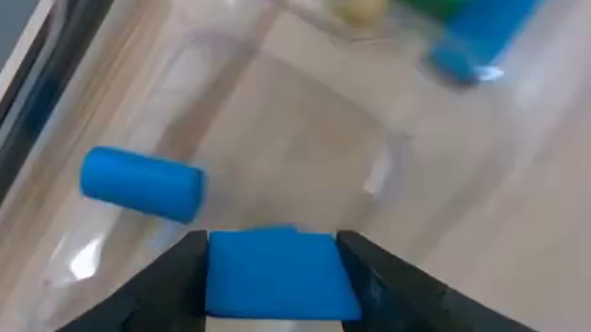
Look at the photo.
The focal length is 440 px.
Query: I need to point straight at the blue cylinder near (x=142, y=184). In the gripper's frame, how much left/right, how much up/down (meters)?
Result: 0.060 meters to the left / 0.029 meters down.
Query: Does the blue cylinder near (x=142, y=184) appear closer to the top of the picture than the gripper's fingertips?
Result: Yes.
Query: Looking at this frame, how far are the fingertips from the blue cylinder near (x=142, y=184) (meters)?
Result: 0.139 meters.
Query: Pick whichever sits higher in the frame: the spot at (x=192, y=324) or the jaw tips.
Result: The jaw tips.
